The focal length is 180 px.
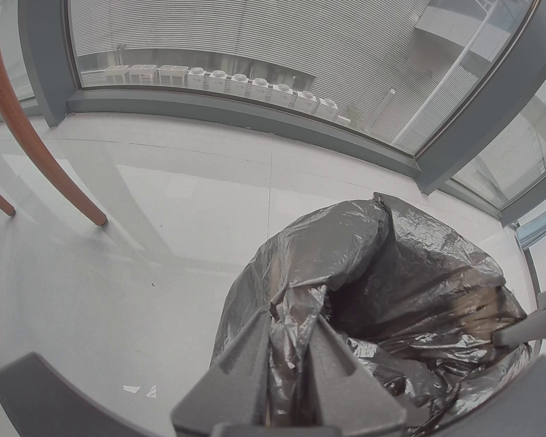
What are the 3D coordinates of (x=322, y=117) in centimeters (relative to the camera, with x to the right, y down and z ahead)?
(17.5, -36.4, 59.6)

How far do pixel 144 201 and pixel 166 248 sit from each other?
121 millimetres

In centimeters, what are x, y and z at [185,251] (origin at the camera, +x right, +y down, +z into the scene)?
(-16.1, 6.1, 32.2)

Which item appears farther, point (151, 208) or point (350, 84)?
point (350, 84)

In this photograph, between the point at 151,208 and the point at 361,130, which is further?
the point at 361,130

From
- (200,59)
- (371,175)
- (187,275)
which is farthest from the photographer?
(371,175)

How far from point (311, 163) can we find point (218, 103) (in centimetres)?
34.6

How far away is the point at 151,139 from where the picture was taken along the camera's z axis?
0.436 metres

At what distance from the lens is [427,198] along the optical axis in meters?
0.654

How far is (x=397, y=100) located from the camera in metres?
0.488

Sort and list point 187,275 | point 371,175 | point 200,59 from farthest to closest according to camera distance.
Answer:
point 371,175, point 200,59, point 187,275

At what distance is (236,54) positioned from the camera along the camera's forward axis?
1.380ft

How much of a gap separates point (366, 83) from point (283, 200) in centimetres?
47.6

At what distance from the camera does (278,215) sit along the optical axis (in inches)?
16.10

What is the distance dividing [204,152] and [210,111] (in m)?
0.162

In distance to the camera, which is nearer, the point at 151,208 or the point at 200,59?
the point at 151,208

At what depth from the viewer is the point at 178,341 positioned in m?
0.247

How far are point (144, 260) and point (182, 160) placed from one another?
0.256 metres

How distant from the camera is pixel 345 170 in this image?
567 millimetres

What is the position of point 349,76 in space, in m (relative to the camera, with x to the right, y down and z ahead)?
(0.234, -0.442, 0.454)

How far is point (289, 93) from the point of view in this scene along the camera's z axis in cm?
52.7

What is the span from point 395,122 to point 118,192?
0.896 meters

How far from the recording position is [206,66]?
44.7cm
